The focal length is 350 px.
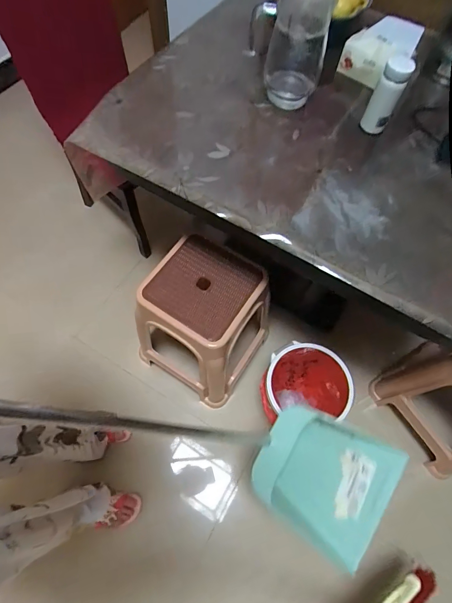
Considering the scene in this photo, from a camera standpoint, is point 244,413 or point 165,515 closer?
point 165,515

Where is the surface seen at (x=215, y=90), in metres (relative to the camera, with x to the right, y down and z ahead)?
(-0.025, -0.511, 0.841)

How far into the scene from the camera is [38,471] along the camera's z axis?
105.9 centimetres

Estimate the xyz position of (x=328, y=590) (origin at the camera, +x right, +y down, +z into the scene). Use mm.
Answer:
(295, 830, 999)

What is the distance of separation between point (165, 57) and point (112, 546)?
4.398ft

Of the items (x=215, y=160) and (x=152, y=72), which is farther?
(x=152, y=72)

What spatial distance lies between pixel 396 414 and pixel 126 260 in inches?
50.21

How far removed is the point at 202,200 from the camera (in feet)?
2.235

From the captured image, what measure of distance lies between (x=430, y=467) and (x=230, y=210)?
42.09 inches

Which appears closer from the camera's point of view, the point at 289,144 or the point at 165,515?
the point at 289,144

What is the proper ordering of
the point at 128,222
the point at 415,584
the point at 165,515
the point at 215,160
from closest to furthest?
the point at 215,160 < the point at 415,584 < the point at 165,515 < the point at 128,222

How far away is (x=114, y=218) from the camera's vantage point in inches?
60.63

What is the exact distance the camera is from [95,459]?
111.3cm

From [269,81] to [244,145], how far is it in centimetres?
17.6

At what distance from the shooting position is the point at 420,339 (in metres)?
1.194

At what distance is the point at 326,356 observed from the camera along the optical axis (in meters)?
1.084

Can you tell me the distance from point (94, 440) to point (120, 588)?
40.2 centimetres

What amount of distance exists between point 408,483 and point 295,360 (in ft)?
1.892

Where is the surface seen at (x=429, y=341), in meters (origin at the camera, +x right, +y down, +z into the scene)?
(0.693, 0.135, 1.179)

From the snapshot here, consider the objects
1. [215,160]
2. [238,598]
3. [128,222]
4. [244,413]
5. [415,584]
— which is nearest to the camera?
[215,160]

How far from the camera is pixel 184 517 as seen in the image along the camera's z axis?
110.5 centimetres

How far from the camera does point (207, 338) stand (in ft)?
2.911

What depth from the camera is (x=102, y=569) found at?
3.236ft
